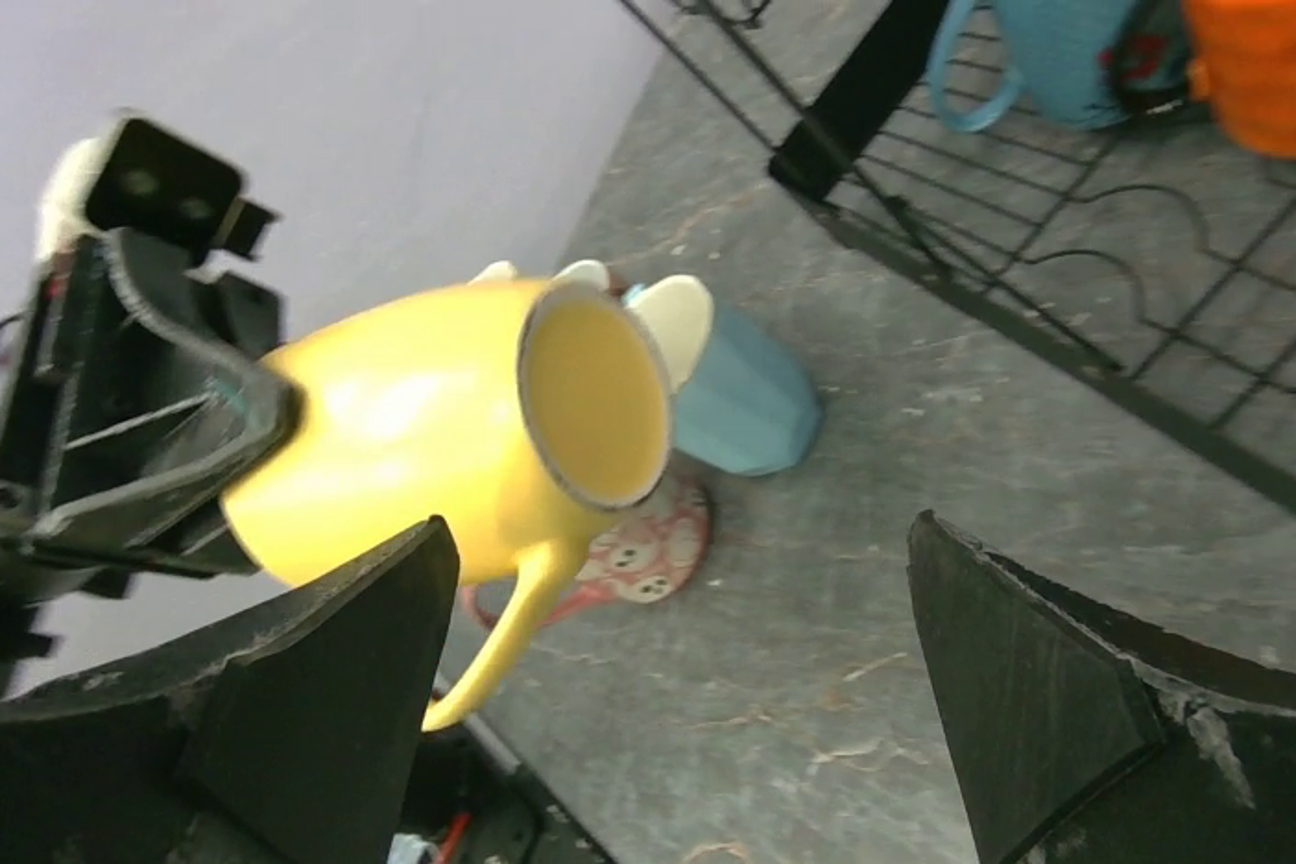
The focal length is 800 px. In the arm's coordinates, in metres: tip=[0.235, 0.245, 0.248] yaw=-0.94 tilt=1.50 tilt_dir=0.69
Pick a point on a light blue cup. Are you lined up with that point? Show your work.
Light blue cup: pixel (743, 388)
Where the gripper would land if it went straight down: (1118, 750)
Error right in the picture ≈ -0.103 m
Error up in the picture ≈ 0.177 m
Picture right, in the arm's axes = (cos(yaw), sin(yaw)) = (cos(-0.94), sin(-0.94)) = (0.590, -0.808)
Picture up, in the arm's axes = (-sin(yaw), cos(yaw)) = (0.808, 0.590)
Move = error right × picture right + error up × picture up = -0.103 × (0.590, -0.808) + 0.177 × (0.808, 0.590) = (0.082, 0.188) m
Goal = tip + move = (0.235, 0.245) + (0.082, 0.188) = (0.317, 0.433) m
Length of the move = √(0.082² + 0.188²) = 0.205 m
Lined up (within 0.02 m)? 0.205 ≥ 0.02, so no
